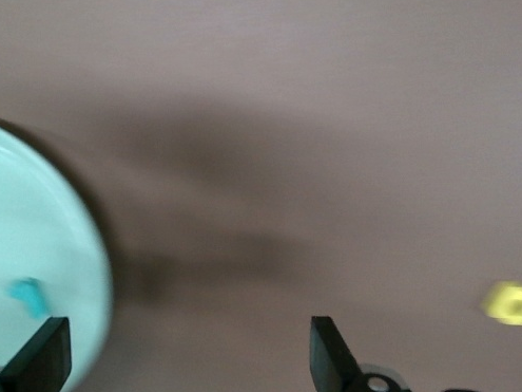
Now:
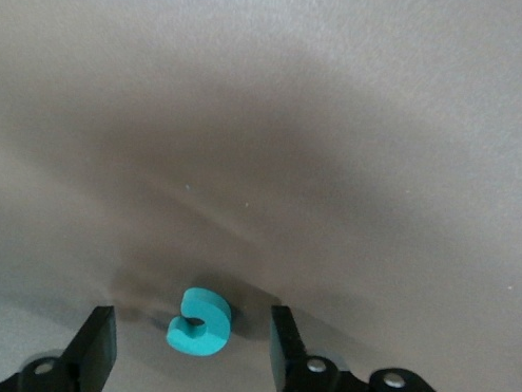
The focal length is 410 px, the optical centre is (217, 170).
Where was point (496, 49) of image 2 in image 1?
out of view
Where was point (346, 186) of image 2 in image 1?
[496, 340]
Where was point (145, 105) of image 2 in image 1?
[389, 327]
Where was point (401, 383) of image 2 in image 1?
on the gripper
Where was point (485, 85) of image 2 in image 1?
out of view
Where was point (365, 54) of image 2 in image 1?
[494, 282]
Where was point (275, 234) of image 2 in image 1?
[464, 370]
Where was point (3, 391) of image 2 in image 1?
on the gripper
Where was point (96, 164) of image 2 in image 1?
[367, 359]
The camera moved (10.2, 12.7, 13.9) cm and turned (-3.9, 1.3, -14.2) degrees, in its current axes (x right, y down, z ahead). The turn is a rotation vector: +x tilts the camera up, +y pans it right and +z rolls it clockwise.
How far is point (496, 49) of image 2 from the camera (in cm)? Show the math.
Match in image 1: out of view, so can't triangulate
Depth ≈ 12.2 cm
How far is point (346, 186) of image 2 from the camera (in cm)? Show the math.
Match in image 1: (496, 340)
Lens distortion: small
Corrected for the turn = (496, 340) rotated by (3.9, -1.3, 14.2) degrees = (430, 365)
Shift in y = 365 - 186 = 179 px
Pixels from centre = 365 - 170 = 195 px
Depth = (focal length × move down - pixels from centre × move ahead) / shift = (410 × 12.7 - 195 × 13.9) / 179 = (5207 - 2710.5) / 179 = 2496.5 / 179 = 13.9 cm
